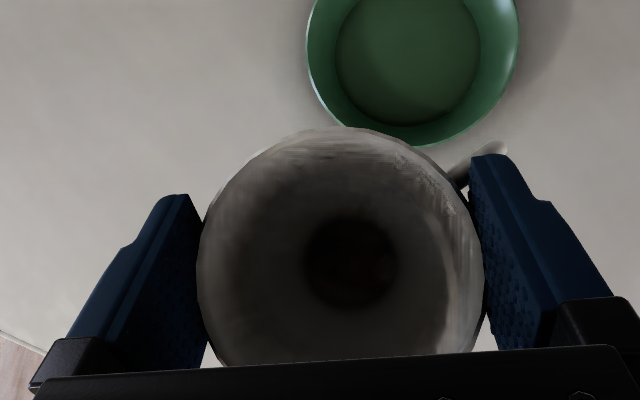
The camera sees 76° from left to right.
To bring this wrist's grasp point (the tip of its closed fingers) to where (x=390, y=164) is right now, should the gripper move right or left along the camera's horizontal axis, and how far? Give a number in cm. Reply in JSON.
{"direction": "right", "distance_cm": 1.9}

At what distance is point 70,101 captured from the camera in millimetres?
368

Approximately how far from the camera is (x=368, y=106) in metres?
0.327

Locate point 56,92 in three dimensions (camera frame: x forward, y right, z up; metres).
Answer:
(0.369, -0.238, 0.097)

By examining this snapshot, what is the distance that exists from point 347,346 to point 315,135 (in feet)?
0.266

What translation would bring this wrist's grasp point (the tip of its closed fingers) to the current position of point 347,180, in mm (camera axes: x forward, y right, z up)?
(26, 7, 15)

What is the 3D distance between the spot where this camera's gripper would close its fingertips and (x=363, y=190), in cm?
3.3

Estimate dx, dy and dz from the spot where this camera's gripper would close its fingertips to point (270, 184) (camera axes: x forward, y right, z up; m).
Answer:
(0.010, -0.021, 0.012)

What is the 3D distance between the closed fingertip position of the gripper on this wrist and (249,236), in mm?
35

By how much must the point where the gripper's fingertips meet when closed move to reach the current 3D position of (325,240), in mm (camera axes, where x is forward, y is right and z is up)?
(43, -2, -10)

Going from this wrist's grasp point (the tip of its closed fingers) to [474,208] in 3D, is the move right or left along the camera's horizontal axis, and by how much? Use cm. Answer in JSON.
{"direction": "right", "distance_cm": 4.0}

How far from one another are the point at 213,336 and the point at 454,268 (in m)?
0.077

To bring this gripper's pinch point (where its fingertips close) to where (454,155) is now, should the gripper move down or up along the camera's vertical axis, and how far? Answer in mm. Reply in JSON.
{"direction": "up", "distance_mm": 43}

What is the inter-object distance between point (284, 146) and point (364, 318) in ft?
0.263

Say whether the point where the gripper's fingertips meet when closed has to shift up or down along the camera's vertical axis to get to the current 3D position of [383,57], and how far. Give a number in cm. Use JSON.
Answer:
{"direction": "up", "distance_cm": 12.0}

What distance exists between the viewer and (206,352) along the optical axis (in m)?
0.371

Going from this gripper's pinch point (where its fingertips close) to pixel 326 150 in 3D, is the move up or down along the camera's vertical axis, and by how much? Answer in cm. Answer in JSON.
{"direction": "up", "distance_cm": 2.3}

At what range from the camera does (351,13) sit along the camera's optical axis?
32.3 cm

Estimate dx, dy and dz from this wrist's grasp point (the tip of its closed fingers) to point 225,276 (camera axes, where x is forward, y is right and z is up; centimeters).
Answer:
(0.4, -3.5, -1.8)

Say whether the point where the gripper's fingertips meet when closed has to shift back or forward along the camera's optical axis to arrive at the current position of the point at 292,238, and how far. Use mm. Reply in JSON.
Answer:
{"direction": "forward", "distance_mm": 37}
